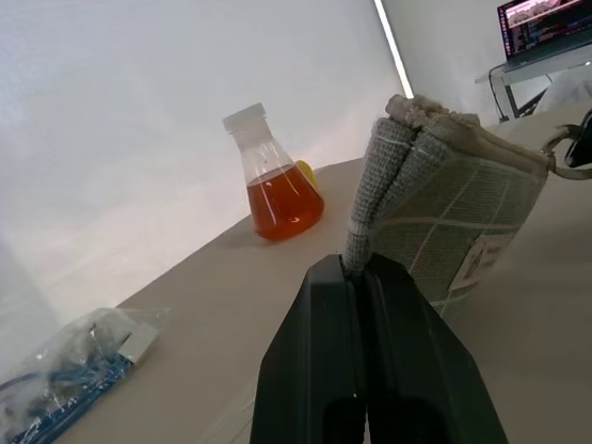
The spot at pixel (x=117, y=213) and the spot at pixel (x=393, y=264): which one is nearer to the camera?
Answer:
It looks like the spot at pixel (x=393, y=264) is nearer.
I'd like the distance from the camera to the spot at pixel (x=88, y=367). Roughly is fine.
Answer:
It's roughly 15 inches from the lens.
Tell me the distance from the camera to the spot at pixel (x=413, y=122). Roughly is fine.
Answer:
3 inches or so.
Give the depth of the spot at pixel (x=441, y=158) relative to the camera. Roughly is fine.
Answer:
About 3 inches from the camera.
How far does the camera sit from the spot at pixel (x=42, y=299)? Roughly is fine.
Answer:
It's 25 inches away.
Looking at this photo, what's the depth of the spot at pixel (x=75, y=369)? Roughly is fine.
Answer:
The camera is 15 inches from the spot at pixel (x=75, y=369).
